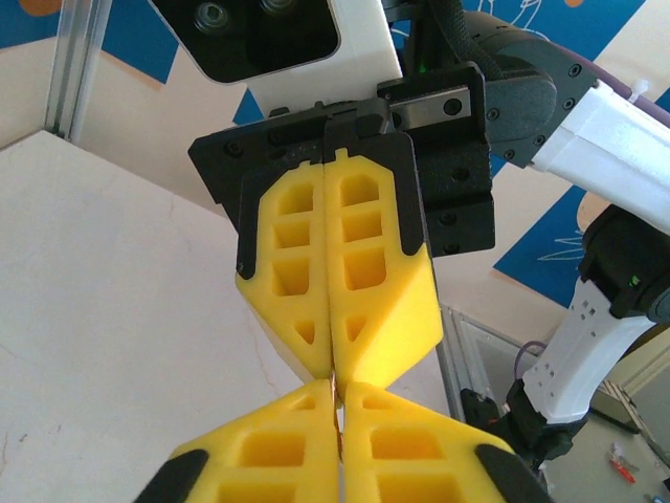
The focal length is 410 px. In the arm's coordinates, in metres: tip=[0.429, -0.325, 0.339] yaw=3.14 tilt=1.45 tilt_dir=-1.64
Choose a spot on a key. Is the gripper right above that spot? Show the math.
Key: at (336, 398)
Going straight down, the gripper lands at: (342, 404)
Error right in the picture ~ -0.005 m
Error up in the picture ~ -0.003 m
Picture right, in the arm's axes = (cos(yaw), sin(yaw)) = (cos(3.14), sin(3.14)) = (-1.000, 0.002)
Picture up, in the arm's axes = (-sin(yaw), cos(yaw)) = (-0.002, -1.000)
Move = error right * picture right + error up * picture up = -0.005 * (-1.000, 0.002) + (-0.003) * (-0.002, -1.000) = (0.005, 0.003) m
Target = tip + move = (0.429, -0.325) + (0.005, 0.003) = (0.434, -0.322) m
Length of the move = sqrt(0.005**2 + 0.003**2) = 0.006 m
Lined up (within 0.02 m)? 0.006 < 0.02, so yes
